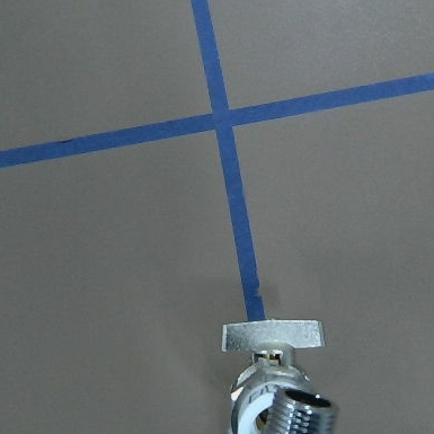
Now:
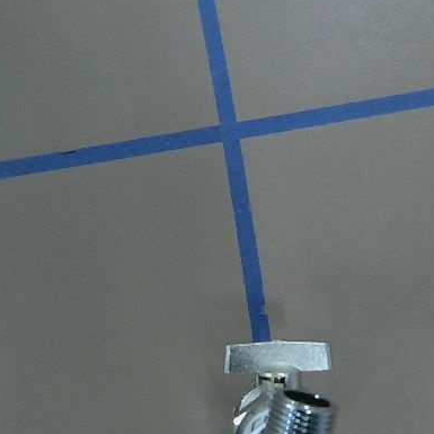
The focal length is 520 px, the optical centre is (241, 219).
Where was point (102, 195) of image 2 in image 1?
[98, 183]
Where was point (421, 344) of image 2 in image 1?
[409, 322]
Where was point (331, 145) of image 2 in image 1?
[321, 132]
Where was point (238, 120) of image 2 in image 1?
[230, 108]
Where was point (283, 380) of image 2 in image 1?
[278, 357]
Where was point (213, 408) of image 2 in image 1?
[210, 386]
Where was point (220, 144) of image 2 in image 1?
[213, 132]
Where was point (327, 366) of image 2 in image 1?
[320, 343]
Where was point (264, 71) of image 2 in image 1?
[255, 60]
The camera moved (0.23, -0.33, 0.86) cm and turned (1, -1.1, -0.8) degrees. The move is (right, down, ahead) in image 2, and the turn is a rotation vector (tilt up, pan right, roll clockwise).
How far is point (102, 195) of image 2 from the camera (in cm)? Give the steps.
Same point in image 1: (98, 183)
Lens distortion: small
With the camera's turn undone = (98, 183) rotated by (-1, 1.1, 0.8) degrees = (109, 190)
Shift in x = 109 - 102 = 7 px, too small to triangulate
Estimated depth ~ 29.7 cm
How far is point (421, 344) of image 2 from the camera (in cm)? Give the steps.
Same point in image 1: (409, 322)
Lens distortion: small
With the camera's turn undone = (409, 322) rotated by (-1, 1.1, 0.8) degrees = (419, 335)
Shift in y = 335 - 344 = -9 px, too small to triangulate
Estimated depth ~ 28.2 cm
